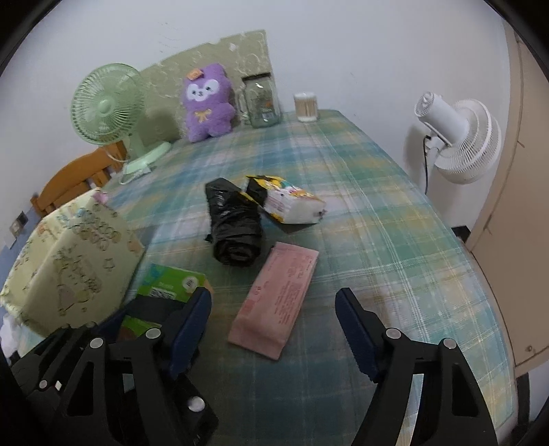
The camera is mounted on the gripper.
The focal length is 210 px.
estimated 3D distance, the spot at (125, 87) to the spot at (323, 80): 527 mm
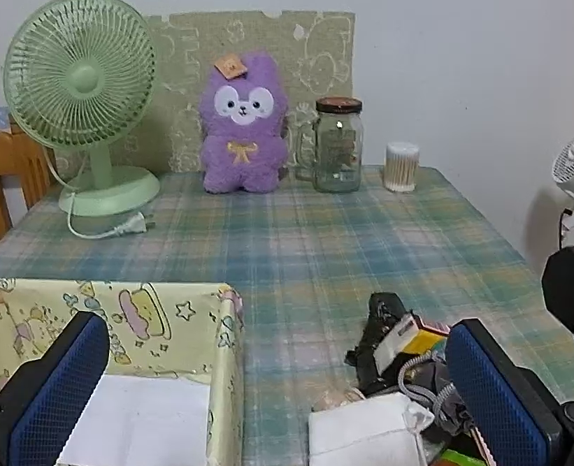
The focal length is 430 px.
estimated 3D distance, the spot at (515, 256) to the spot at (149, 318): 442 mm
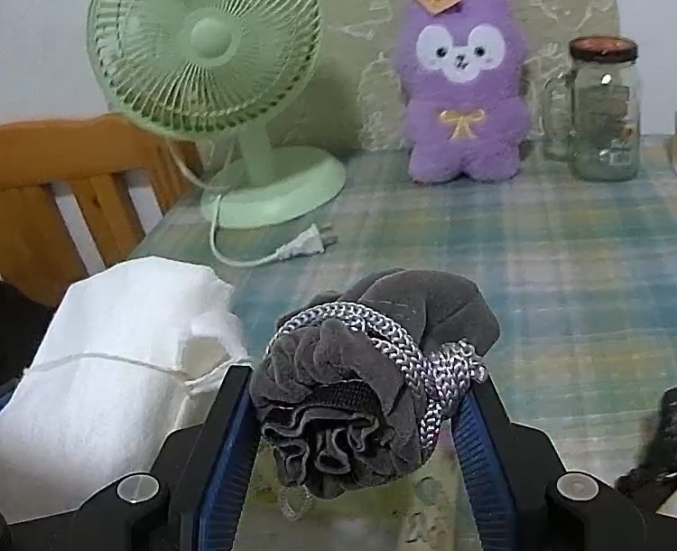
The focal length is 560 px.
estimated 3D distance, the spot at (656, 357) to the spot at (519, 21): 414 mm
